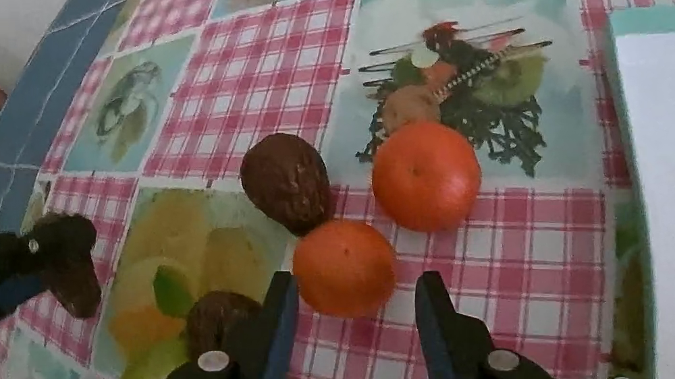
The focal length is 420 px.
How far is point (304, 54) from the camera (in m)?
0.23
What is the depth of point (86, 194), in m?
0.26
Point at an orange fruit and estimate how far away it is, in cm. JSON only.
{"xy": [428, 175], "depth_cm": 13.6}
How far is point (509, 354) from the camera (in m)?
0.08
